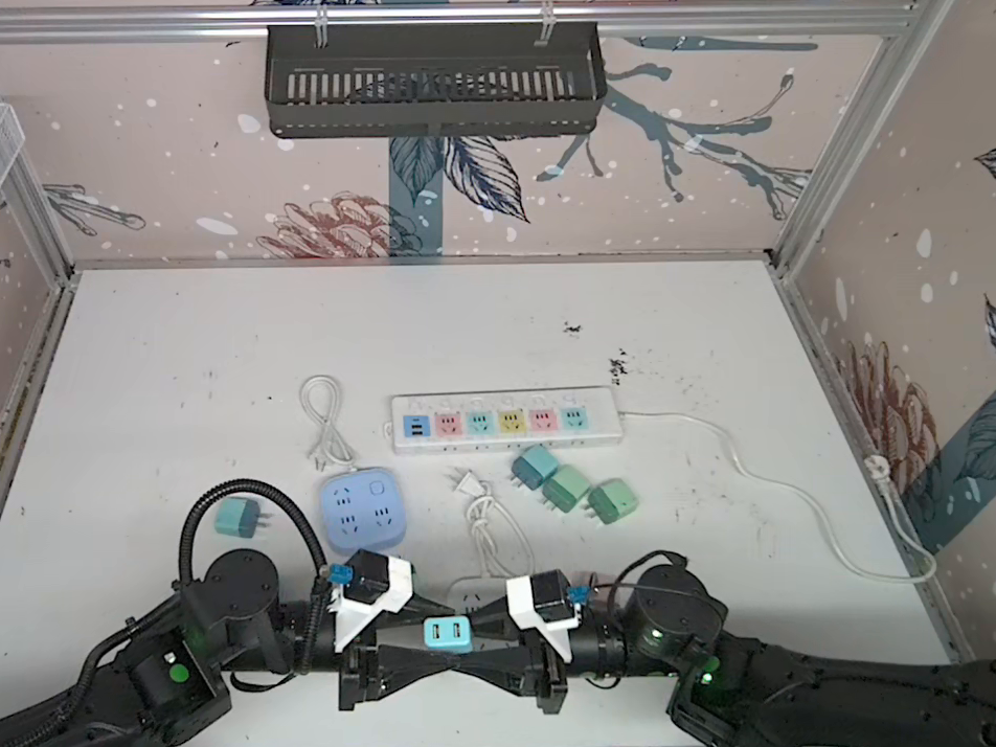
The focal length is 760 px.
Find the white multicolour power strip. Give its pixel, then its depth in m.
(508, 421), 1.006 m
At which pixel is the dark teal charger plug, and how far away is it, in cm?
(537, 463), 96.9 cm
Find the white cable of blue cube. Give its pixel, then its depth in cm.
(321, 394), 106.5 cm
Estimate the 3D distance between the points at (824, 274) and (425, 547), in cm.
76.9
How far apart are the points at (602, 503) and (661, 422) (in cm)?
17.6
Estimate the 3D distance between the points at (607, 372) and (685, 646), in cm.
53.1
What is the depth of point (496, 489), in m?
0.971
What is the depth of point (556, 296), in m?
1.202
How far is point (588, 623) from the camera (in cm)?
66.1
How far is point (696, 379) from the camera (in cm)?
108.7
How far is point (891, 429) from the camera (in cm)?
101.7
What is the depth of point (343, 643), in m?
0.617
